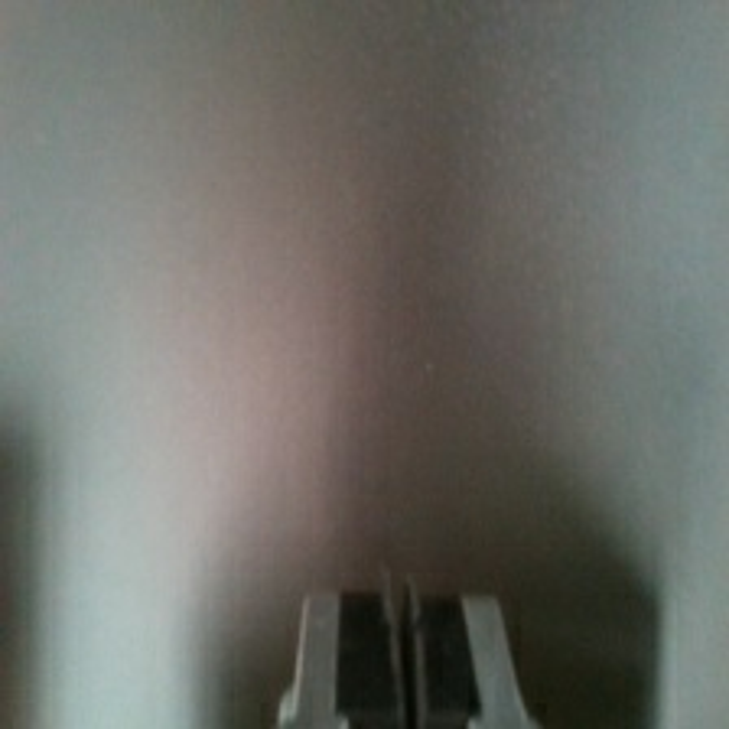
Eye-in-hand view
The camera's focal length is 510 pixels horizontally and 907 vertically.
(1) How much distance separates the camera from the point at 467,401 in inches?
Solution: 3.8
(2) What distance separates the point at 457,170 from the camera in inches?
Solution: 3.5
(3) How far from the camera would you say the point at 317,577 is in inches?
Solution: 4.1
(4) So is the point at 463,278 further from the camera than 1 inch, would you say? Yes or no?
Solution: yes
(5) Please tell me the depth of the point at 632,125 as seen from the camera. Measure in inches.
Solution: 3.4
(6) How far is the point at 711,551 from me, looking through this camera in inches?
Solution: 3.9
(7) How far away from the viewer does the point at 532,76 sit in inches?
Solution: 3.4
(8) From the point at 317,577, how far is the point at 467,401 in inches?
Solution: 1.4
